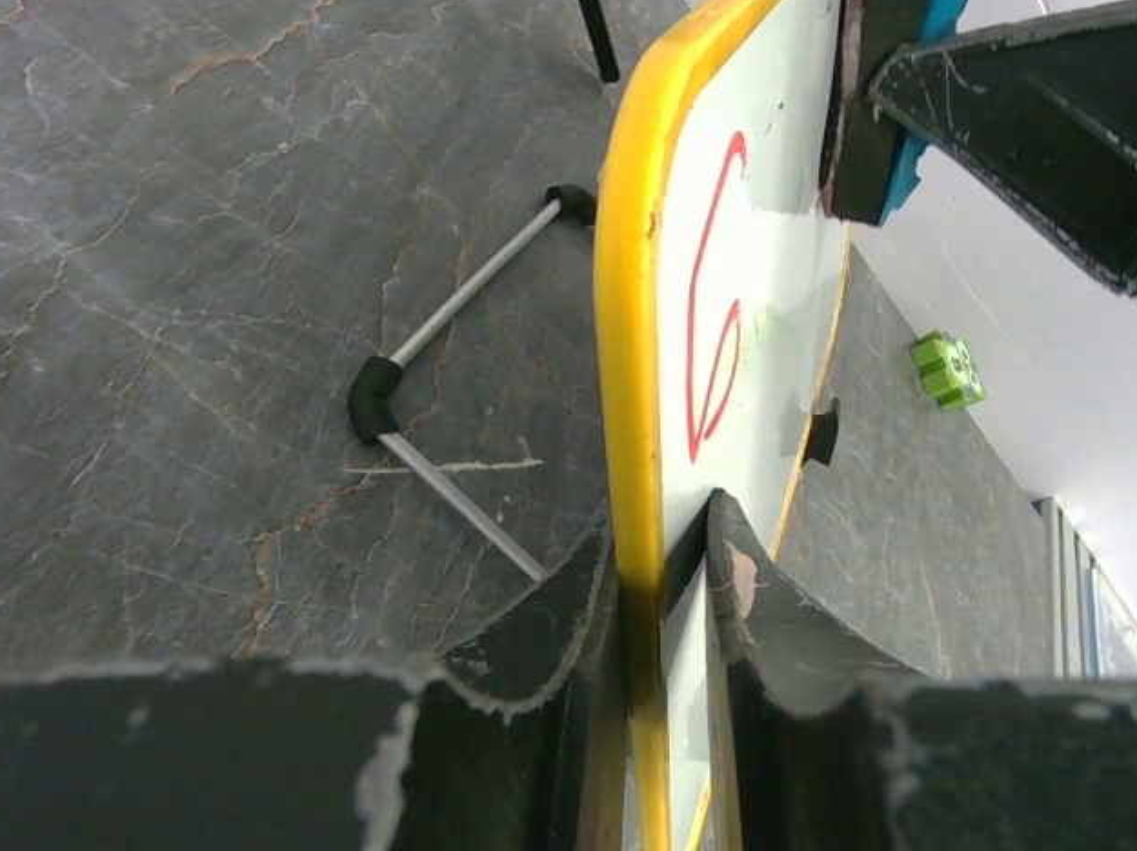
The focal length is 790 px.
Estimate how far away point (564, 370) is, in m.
0.286
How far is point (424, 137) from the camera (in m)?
0.277
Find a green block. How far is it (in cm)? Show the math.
Position in the image: (939, 351)
Edges: (931, 332), (961, 407)
Span in the image = √((961 - 931)² + (407 - 332)²) = 81 px
Actual span ≈ 5.6 cm
Depth = focal length × actual span / span in the image = 790 × 5.6 / 81 = 54.6 cm
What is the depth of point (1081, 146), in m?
0.181
